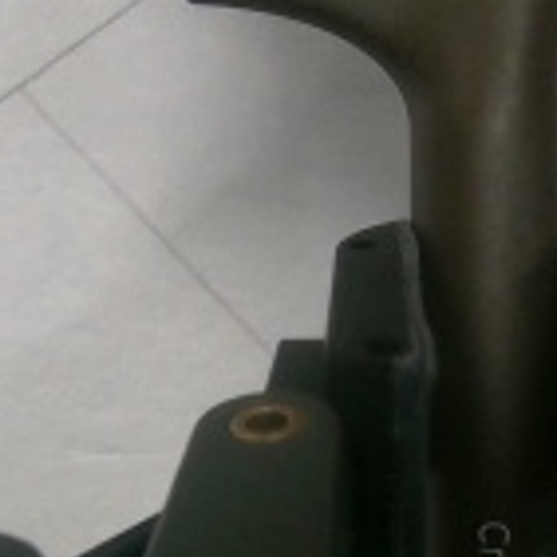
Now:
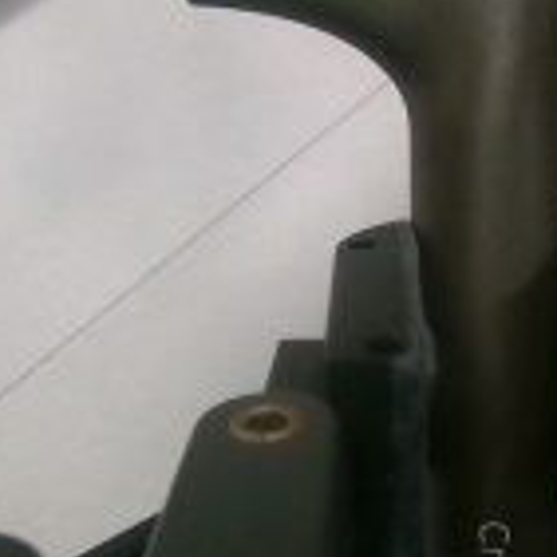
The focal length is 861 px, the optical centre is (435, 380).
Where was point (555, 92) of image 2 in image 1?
on the gripper
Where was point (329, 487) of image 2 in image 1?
on the gripper
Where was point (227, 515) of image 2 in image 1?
on the gripper
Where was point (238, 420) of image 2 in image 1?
on the gripper
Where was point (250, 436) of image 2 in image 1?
on the gripper
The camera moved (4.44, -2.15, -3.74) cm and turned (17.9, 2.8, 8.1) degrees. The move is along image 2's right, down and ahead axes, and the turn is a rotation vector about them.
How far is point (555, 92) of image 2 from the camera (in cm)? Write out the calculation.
In image 1: it moves with the camera, so can't triangulate
Depth ≈ 9.7 cm
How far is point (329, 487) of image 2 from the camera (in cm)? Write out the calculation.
In image 1: it moves with the camera, so can't triangulate
Depth ≈ 7.1 cm
